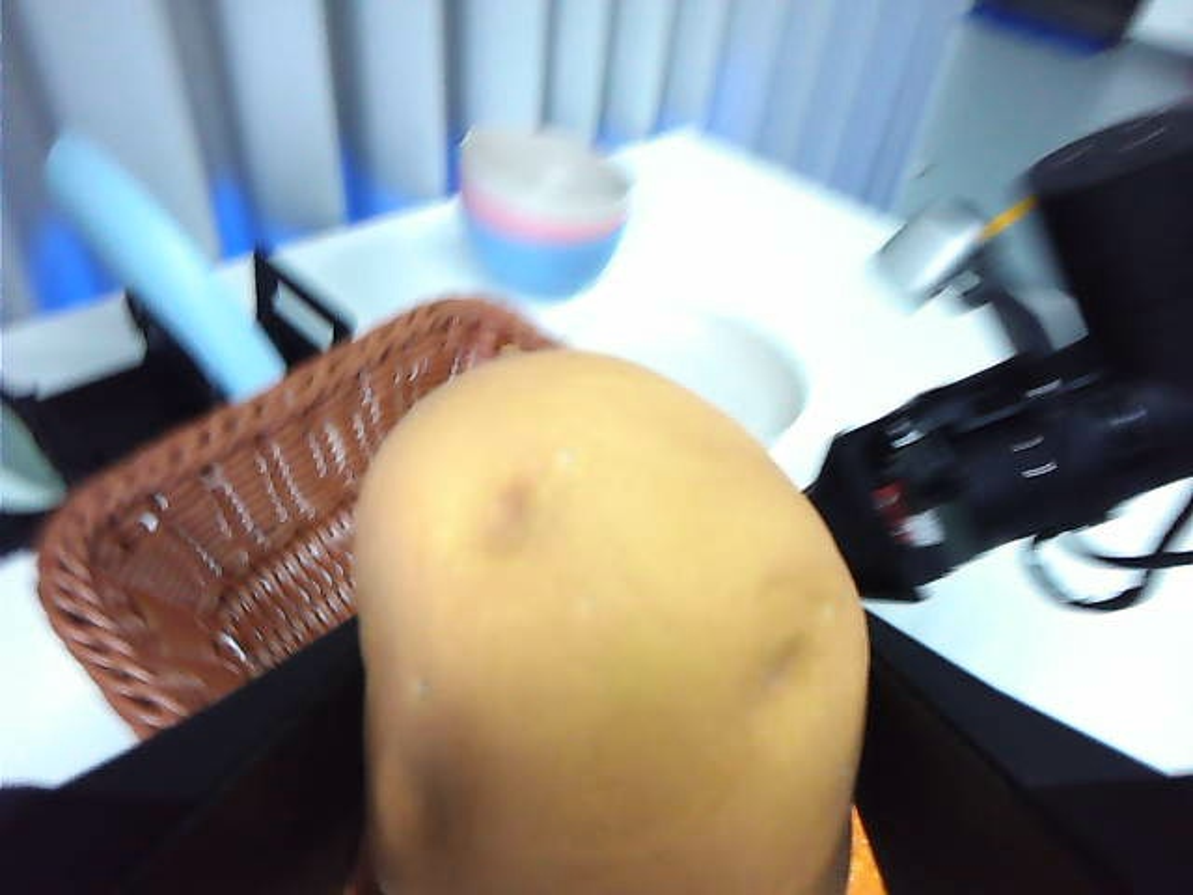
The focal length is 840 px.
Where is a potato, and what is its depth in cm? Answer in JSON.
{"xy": [606, 634], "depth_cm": 7.6}
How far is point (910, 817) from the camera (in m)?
0.099
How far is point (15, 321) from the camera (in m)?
0.634
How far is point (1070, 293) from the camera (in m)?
0.275
